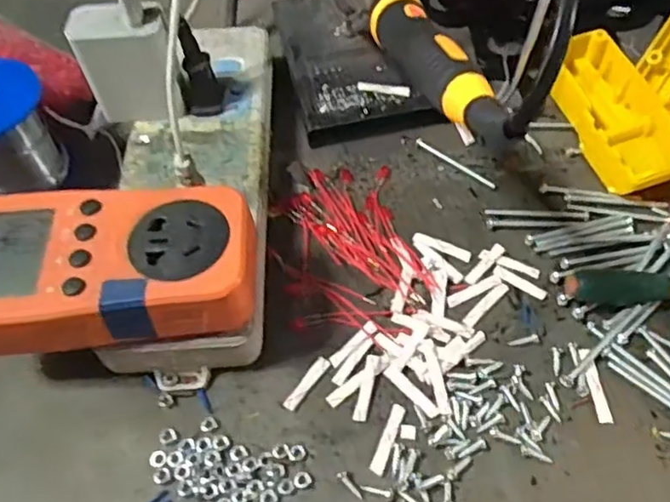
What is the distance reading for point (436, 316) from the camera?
0.308 meters

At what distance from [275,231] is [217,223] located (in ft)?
0.259

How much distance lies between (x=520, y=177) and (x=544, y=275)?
73mm

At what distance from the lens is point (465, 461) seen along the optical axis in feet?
0.880

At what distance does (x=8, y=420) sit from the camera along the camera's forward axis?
0.965ft

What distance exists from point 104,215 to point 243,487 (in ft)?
0.432

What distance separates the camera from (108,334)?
26.5cm

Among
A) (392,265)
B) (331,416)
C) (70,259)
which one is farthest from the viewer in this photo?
(392,265)

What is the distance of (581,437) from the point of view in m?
0.273

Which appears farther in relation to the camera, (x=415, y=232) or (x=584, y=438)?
(x=415, y=232)

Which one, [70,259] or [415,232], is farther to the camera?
[415,232]

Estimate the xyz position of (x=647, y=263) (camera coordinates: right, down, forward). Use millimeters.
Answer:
(165, 6, 320)

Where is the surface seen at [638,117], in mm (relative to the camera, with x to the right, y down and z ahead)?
(184, -81, 368)

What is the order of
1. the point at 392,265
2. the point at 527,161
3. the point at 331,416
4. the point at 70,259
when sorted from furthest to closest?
1. the point at 527,161
2. the point at 392,265
3. the point at 331,416
4. the point at 70,259

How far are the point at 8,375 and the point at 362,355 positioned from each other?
171 mm

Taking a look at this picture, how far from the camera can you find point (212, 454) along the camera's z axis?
275 mm

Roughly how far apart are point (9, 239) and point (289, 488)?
159 millimetres

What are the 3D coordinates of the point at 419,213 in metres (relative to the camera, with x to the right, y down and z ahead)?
(0.048, -0.021, 0.350)

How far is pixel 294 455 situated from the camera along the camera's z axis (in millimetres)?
275

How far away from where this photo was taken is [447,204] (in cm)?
35.4

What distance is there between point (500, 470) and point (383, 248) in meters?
0.128

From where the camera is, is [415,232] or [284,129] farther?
[284,129]

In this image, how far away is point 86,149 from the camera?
15.39 inches
